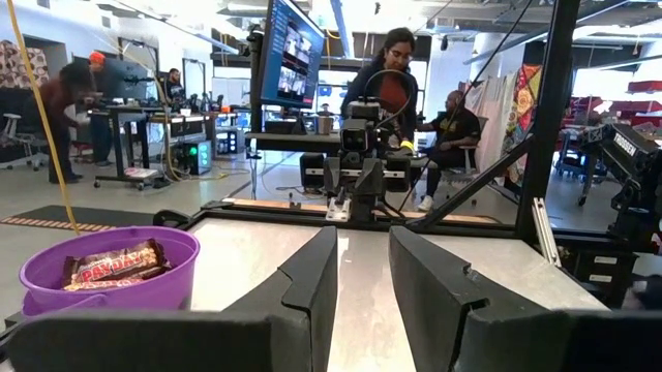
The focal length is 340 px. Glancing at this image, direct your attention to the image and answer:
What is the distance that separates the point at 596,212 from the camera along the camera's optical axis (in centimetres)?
346.7

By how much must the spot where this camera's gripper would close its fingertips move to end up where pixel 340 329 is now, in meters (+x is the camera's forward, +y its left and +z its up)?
(0.297, 0.002, -0.151)

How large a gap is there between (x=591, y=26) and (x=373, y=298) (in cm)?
610.0

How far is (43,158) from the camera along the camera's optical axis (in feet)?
14.170

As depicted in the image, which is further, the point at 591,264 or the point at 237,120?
the point at 237,120

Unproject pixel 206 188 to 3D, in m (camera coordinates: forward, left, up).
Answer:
(4.055, 1.542, 0.012)

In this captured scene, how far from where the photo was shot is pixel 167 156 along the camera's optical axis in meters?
4.447

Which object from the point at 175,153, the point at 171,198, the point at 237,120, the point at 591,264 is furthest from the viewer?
the point at 237,120

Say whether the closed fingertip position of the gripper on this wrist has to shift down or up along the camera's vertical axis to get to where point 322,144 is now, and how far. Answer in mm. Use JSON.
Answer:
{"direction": "up", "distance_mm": 198}

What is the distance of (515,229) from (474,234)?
93mm

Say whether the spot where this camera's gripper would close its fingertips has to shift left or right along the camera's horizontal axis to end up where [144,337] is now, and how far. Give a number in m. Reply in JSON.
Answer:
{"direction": "left", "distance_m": 0.030}

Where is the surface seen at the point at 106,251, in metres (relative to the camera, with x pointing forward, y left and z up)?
(0.367, 0.251, -0.069)

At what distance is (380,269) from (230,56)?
17.770ft

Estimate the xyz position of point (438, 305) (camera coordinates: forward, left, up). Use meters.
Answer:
(0.071, -0.022, -0.025)

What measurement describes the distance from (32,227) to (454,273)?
365.4cm

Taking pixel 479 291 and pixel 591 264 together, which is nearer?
pixel 479 291

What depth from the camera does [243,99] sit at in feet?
17.161

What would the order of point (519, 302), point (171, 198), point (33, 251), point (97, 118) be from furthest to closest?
point (97, 118)
point (171, 198)
point (33, 251)
point (519, 302)

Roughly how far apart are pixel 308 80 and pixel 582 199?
12.094ft

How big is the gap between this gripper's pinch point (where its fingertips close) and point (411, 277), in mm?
25

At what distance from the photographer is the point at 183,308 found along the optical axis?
33.1cm

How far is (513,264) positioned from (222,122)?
521.5 centimetres

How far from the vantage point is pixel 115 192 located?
372.6 centimetres

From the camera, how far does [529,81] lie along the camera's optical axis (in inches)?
146.84

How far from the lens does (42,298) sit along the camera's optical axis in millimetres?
252

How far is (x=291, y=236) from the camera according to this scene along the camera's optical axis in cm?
68.9

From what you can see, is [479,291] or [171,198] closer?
[479,291]
